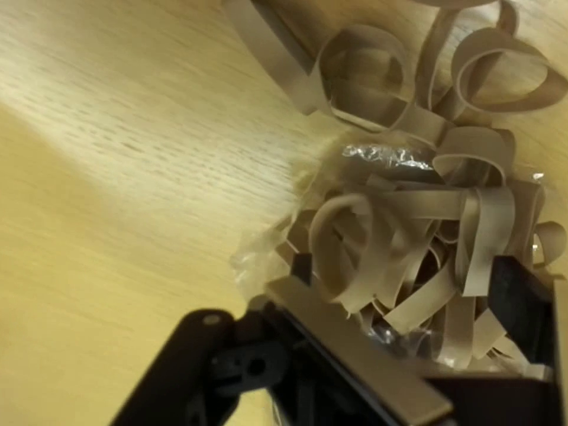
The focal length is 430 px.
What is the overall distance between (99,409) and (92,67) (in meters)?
0.286

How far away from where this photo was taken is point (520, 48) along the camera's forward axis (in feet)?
0.534

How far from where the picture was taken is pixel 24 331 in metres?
0.322

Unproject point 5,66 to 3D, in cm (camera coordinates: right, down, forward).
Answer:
(-12.6, -6.7, 21.0)

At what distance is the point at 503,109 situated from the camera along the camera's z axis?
0.180 metres

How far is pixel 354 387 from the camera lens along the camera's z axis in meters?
0.081

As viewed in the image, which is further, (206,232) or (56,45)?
(206,232)

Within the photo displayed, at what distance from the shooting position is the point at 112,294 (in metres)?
0.288

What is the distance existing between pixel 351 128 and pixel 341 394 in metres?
0.140

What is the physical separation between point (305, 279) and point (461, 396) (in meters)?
0.064

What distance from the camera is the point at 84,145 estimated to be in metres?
0.228

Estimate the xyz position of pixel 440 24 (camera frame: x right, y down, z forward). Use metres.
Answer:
(0.063, -0.076, 0.169)

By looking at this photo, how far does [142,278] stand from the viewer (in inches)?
10.88

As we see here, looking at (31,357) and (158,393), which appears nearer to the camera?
(158,393)

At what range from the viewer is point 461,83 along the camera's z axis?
0.560ft

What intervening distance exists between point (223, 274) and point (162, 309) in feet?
0.182

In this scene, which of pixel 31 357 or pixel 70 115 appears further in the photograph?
pixel 31 357

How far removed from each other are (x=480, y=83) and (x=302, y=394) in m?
0.146

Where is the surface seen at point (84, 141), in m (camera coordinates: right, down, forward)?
(-0.098, -0.036, 0.227)

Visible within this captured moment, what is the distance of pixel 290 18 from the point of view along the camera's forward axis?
178 mm

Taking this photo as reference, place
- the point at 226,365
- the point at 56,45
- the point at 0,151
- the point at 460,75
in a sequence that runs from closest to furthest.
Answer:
1. the point at 226,365
2. the point at 460,75
3. the point at 56,45
4. the point at 0,151

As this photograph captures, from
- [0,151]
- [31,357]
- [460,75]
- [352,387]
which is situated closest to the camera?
[352,387]

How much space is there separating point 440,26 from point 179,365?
6.14 inches
